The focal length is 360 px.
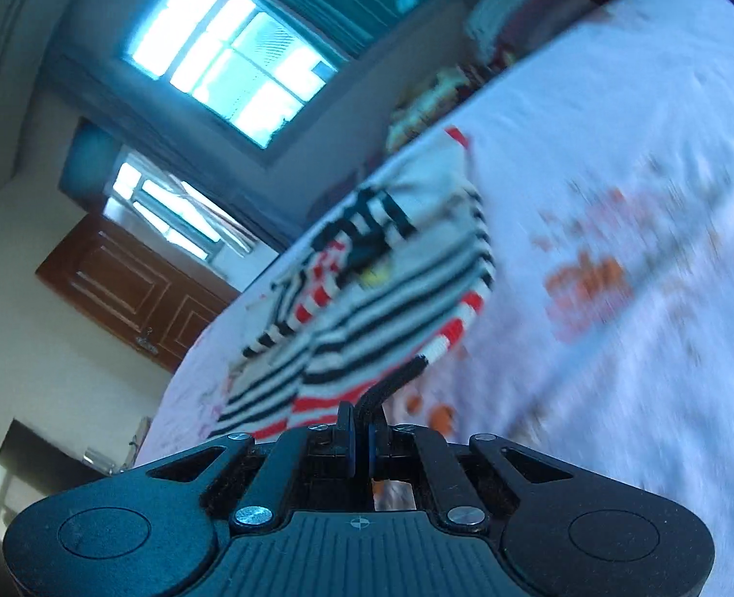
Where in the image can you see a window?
(235, 67)

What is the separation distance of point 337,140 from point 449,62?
2.569 feet

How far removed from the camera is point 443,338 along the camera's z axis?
0.275 metres

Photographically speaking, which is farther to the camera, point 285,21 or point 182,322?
point 182,322

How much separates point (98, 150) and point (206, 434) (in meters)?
2.468

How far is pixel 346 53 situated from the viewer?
1666 millimetres

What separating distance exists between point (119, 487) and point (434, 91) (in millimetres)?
1576

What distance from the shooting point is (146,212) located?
3.860 metres

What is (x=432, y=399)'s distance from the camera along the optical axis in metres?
0.251

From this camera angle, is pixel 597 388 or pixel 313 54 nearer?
pixel 597 388

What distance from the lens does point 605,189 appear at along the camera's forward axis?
236 millimetres

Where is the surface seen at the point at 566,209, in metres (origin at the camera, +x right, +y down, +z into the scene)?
(0.165, -0.077, 0.262)

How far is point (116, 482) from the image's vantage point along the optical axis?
0.174 feet

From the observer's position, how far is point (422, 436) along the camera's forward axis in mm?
89

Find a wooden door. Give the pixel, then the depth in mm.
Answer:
(133, 293), 2209 mm

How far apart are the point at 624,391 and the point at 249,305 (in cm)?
78.9

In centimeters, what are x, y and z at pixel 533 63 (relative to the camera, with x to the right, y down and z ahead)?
(28.2, -40.4, 47.1)

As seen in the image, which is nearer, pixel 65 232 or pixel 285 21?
pixel 285 21

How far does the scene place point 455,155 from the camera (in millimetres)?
445
